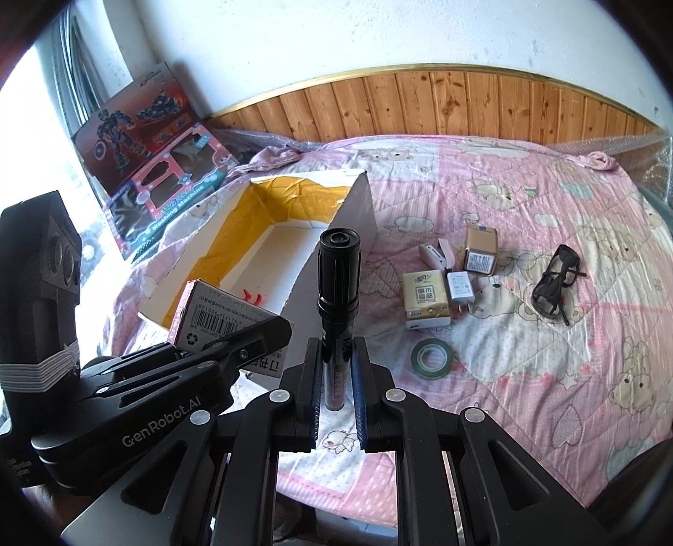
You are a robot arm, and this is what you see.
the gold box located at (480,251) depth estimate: 299 mm
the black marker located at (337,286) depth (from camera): 89 mm
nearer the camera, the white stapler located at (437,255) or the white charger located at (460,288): the white charger
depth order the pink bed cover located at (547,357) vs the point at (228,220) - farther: the point at (228,220)
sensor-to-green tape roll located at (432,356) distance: 274 mm
